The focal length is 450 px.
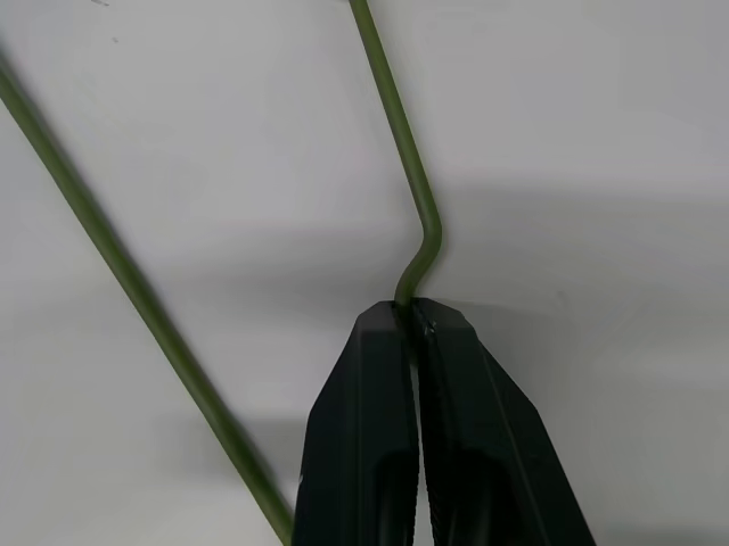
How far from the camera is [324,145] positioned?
96 mm

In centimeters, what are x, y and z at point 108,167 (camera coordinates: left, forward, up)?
(5.5, 9.7, 2.3)

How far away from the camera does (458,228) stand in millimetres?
96

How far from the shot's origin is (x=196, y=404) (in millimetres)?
98

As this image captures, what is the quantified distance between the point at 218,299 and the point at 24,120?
0.056 meters

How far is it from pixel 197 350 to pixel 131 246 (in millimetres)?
27

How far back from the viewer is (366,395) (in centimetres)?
6.5

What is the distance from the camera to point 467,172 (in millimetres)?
95

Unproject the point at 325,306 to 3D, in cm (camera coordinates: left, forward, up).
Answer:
(0.8, 9.8, -0.8)

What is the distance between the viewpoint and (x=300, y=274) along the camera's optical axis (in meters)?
0.098

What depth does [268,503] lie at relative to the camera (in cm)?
9.7

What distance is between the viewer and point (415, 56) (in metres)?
0.094

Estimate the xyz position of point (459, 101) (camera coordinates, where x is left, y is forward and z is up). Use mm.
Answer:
(-21, 94, 36)

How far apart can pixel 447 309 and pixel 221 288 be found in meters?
0.049

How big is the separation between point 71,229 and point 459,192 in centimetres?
8.6

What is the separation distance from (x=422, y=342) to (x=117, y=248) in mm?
68

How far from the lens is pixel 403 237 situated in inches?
3.83

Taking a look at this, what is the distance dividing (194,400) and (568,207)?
0.092 m
